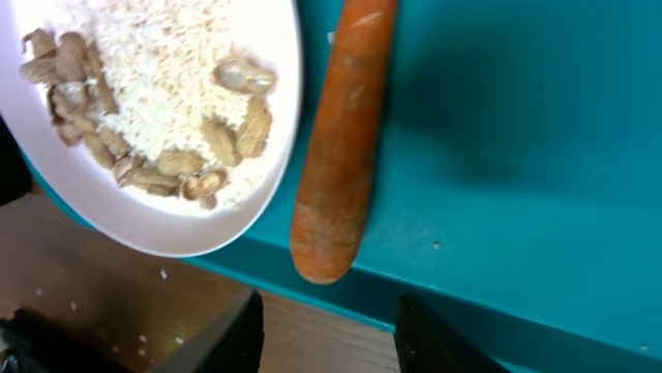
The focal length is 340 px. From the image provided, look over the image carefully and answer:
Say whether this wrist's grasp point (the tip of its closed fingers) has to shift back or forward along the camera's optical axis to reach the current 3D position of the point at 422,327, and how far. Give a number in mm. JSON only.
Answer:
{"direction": "back", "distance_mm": 25}

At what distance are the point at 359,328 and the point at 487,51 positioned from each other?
139 mm

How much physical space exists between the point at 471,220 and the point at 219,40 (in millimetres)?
122

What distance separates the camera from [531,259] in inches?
4.96

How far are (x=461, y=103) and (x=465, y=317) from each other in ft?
0.285

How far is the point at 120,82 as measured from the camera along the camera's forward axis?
0.152m

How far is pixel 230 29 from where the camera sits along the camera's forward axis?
0.133 metres

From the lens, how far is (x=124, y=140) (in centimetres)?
16.6

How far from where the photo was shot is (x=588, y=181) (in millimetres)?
111

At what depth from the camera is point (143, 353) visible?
26.6 centimetres

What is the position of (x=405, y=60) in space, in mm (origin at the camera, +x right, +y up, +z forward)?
(28, 44, 119)

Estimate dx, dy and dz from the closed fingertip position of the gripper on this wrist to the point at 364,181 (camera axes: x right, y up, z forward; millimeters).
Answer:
(14, 36, 29)

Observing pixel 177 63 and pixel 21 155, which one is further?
pixel 21 155

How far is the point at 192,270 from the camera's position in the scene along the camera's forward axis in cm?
21.0

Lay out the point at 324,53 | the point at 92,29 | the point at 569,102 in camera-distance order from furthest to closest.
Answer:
the point at 92,29 → the point at 324,53 → the point at 569,102

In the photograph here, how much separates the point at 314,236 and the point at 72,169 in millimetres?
162

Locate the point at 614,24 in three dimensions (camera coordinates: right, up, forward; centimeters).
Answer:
(8.3, 4.6, 9.6)

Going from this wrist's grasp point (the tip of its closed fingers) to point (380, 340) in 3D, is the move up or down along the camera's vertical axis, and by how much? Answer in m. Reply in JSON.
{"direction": "down", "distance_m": 0.045}

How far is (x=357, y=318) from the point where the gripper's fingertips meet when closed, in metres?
0.059

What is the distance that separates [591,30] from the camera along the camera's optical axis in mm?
98

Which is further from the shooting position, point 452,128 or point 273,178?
point 273,178

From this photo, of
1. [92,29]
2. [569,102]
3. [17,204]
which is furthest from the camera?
[17,204]

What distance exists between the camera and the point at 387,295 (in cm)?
14.8

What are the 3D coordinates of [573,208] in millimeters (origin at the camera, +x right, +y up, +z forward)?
(85, -8, 115)

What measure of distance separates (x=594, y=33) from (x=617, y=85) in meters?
0.017

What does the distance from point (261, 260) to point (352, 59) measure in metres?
0.108

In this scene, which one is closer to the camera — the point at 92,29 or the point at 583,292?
the point at 583,292
